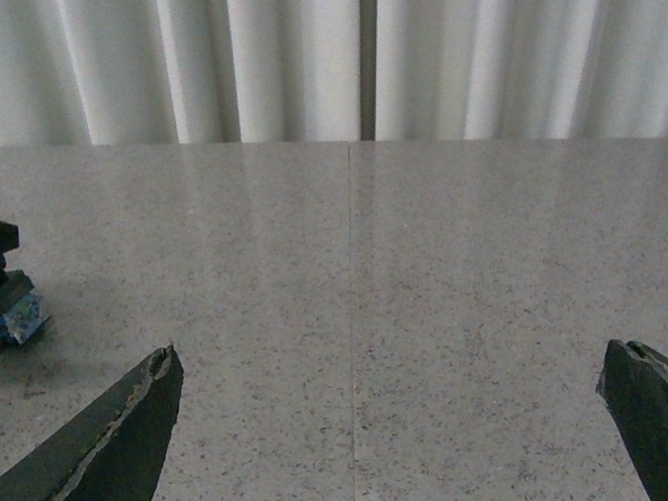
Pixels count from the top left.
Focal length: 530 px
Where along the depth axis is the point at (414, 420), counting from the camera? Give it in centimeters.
The depth is 28.7 cm.
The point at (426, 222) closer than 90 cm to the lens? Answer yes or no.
yes
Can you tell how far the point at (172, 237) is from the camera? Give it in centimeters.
About 45.8 cm.
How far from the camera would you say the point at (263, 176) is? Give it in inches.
Looks like 22.4 in.
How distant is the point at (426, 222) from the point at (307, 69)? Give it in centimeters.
About 29.0 cm.
